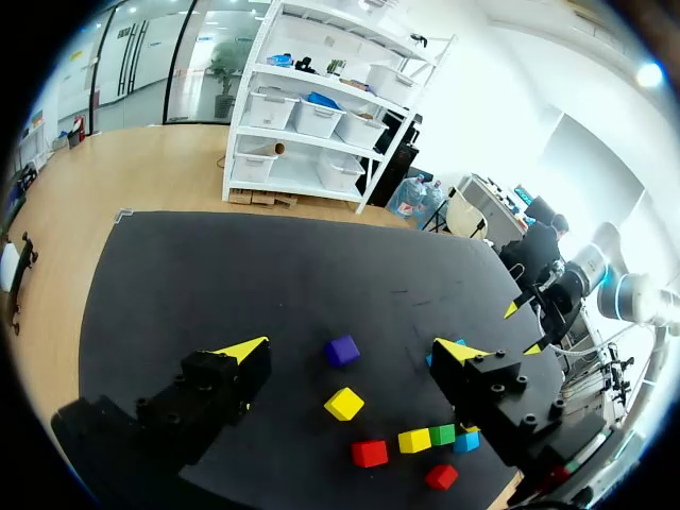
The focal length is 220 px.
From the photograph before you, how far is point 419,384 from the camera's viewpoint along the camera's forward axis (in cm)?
29.4

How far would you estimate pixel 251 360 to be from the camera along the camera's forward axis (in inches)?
3.21

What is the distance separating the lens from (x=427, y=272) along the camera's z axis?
491 mm

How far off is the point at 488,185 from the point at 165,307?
3.208 meters

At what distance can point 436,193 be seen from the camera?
2.071 m

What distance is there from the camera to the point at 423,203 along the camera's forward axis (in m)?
2.179

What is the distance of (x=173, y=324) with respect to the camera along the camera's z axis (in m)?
0.206

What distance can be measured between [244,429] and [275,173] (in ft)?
5.512

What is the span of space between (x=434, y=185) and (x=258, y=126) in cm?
184.5

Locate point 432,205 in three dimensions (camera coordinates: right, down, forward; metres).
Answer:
(0.838, -0.548, 2.115)

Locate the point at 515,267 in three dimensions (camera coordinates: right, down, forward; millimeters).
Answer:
(1461, 67, 1582)

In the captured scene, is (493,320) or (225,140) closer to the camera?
(493,320)

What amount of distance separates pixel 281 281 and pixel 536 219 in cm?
297.7

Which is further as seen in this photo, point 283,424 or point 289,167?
point 289,167

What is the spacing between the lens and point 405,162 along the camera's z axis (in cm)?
180.2

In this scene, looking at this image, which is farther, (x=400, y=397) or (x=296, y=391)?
(x=400, y=397)

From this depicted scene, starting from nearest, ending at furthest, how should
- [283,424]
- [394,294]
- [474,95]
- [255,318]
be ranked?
1. [283,424]
2. [255,318]
3. [394,294]
4. [474,95]

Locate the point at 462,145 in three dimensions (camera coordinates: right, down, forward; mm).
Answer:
(1458, -1486, 2361)

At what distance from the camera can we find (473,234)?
58.98 inches

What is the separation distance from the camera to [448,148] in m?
2.369

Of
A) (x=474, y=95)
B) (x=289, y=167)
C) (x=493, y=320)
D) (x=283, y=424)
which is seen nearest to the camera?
(x=283, y=424)

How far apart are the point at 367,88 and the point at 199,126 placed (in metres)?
2.382

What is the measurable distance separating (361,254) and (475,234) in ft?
4.624
